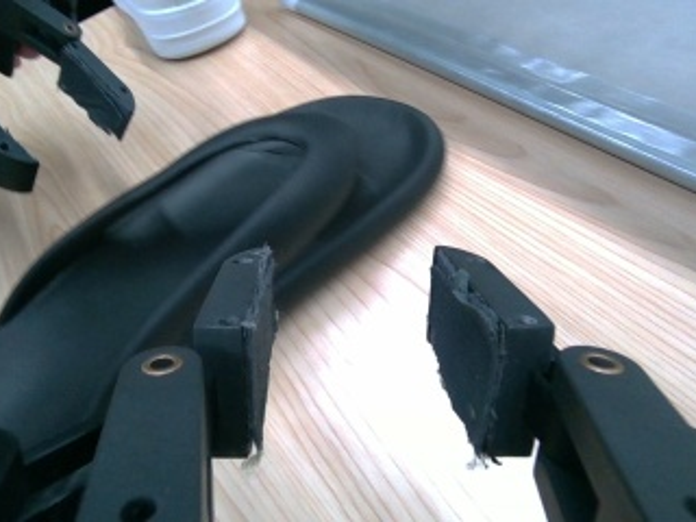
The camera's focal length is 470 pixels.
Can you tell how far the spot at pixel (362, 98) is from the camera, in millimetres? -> 267 mm
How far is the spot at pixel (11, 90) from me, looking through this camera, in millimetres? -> 379 mm
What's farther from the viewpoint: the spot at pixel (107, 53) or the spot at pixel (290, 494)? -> the spot at pixel (107, 53)
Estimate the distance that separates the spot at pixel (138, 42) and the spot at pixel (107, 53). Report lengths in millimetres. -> 28 mm
